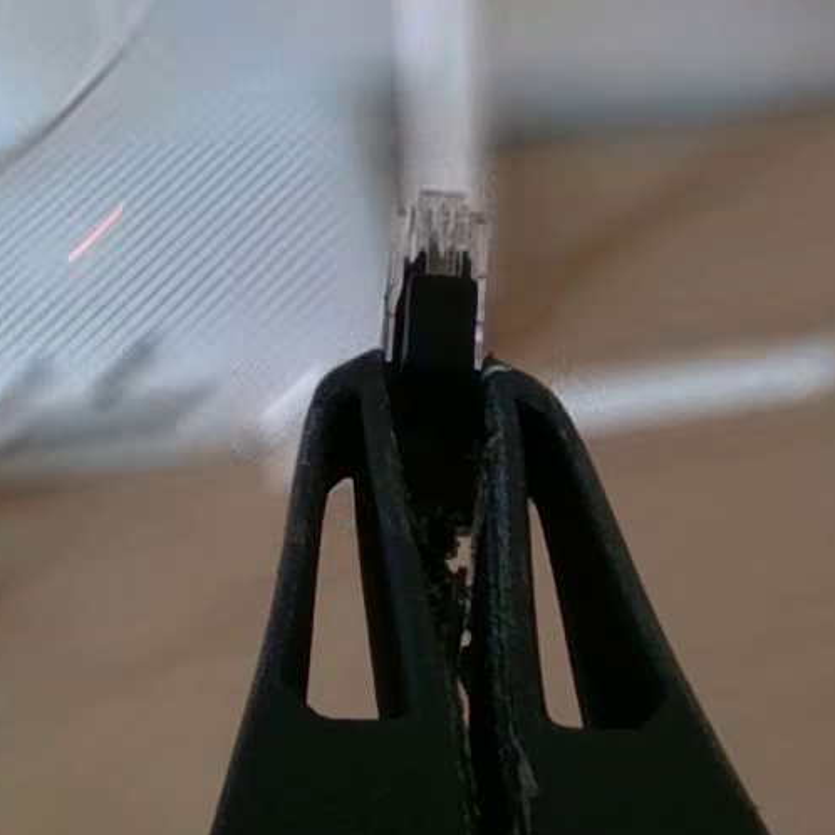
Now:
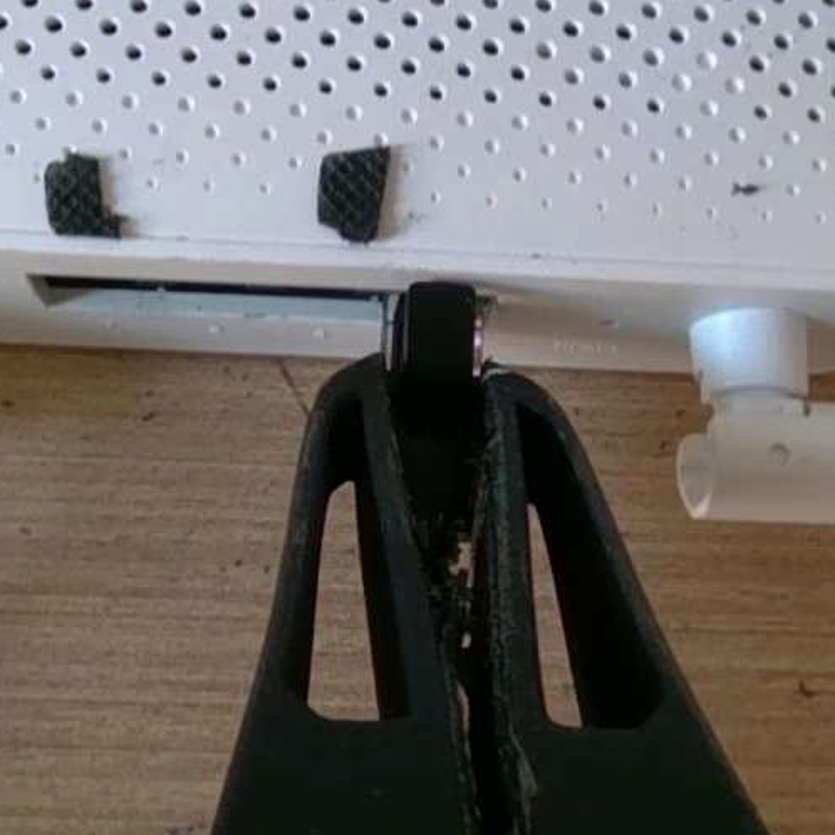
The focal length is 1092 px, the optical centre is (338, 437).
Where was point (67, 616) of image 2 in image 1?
[78, 614]
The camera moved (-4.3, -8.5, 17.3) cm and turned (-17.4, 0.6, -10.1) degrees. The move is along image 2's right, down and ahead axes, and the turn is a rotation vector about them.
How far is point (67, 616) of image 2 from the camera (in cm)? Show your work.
Same point in image 1: (78, 614)
Lens distortion: small
With the camera's turn undone = (78, 614) rotated by (17.4, -0.6, 10.1) degrees = (67, 232)
Shift in y = 232 - 616 = -384 px
Pixels from centre = 232 - 437 = -205 px
Depth = (focal length * move down - pixels from centre * move ahead) / shift = (1092 * (-8.5) - (-205) * 17.3) / (-384) = (-9282 - (-3546.5)) / (-384) = -5735.5 / (-384) = 14.9 cm
